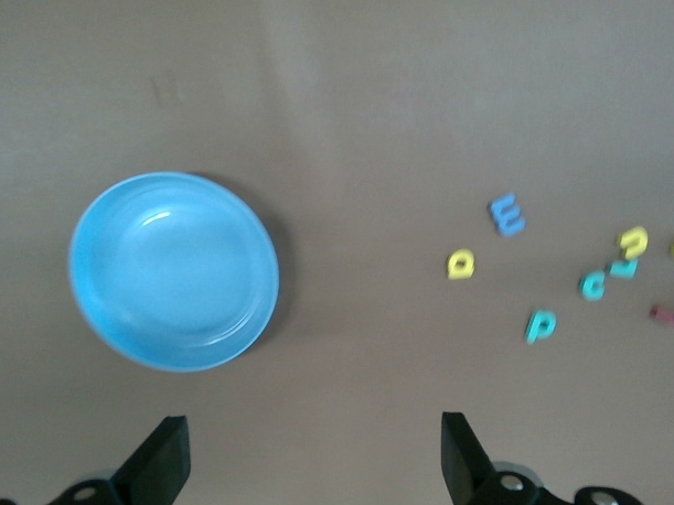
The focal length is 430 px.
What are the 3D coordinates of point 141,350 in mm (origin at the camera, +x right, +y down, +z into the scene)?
(-200, 100, 437)

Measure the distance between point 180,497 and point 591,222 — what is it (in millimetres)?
551

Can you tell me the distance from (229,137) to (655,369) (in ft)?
1.677

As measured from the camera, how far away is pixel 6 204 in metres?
0.420

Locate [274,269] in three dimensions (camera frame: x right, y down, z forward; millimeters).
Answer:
(-60, 16, 410)

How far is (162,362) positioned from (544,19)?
19.16 inches

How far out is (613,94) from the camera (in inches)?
15.38

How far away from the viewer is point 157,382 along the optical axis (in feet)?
1.524

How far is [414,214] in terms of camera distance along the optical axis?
1.374 feet

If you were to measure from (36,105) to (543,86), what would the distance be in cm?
46.7

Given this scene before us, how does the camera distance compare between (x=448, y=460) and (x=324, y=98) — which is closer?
(x=448, y=460)

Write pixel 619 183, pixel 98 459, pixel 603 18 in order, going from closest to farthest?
1. pixel 603 18
2. pixel 619 183
3. pixel 98 459

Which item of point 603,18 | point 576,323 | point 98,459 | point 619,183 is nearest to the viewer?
point 603,18

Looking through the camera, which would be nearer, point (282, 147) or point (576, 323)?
point (282, 147)

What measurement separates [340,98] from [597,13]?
0.784 ft

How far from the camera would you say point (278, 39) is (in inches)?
15.09

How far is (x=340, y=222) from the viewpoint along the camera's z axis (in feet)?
1.382

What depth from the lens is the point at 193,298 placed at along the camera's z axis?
43.6 cm

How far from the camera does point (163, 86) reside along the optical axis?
0.393m

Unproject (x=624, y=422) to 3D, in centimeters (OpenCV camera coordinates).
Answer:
(32.7, 19.4, 47.2)

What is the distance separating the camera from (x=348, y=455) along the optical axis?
1.592 ft

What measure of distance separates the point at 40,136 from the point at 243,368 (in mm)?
299

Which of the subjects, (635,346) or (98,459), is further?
(98,459)
